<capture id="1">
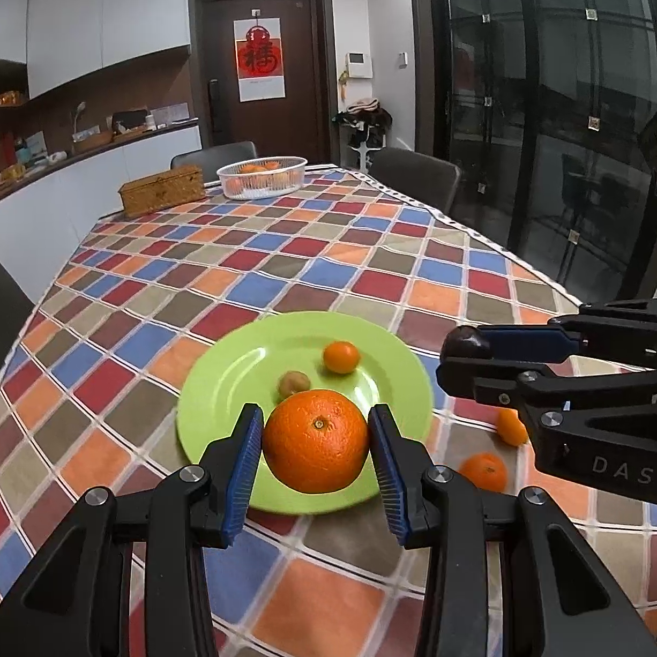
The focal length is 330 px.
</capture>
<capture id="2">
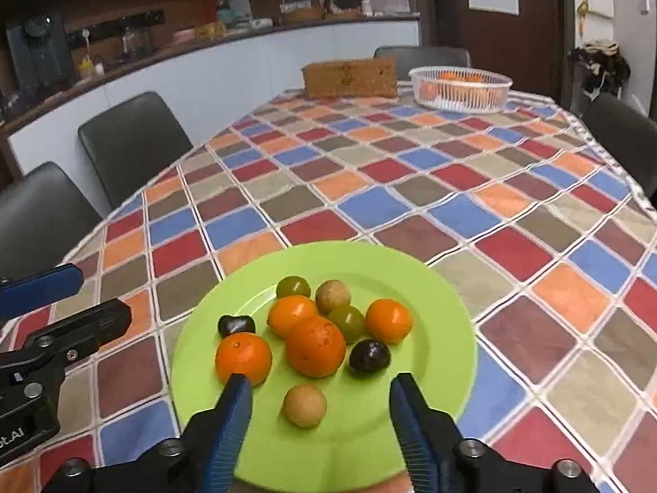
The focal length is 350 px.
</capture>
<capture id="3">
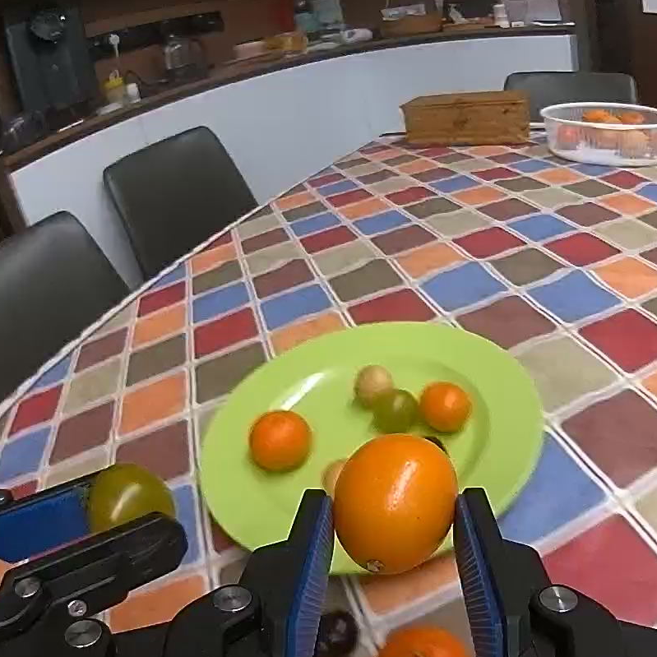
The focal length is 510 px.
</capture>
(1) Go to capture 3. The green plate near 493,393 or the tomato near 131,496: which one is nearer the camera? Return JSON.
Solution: {"estimate": "tomato"}
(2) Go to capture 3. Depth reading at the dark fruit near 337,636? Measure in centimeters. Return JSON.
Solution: {"estimate_cm": 20.6}
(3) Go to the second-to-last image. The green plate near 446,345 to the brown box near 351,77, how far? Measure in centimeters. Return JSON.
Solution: {"estimate_cm": 84.0}
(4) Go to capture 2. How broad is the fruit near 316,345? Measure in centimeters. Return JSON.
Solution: {"estimate_cm": 4.0}
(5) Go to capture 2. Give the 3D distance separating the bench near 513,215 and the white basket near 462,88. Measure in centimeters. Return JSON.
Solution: {"estimate_cm": 47.6}
